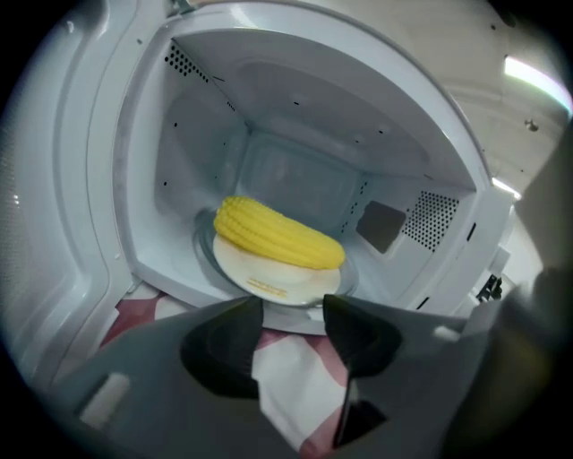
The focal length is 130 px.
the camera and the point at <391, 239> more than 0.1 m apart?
yes
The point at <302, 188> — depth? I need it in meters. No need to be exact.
0.32 m
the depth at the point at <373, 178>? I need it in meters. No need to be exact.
0.26 m
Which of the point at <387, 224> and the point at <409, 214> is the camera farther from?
the point at <387, 224>
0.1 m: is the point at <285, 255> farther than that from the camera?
yes
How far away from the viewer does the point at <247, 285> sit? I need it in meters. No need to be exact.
0.09 m
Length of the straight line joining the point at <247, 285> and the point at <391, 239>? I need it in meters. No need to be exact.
0.20 m
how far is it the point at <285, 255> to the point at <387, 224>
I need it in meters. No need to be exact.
0.18 m
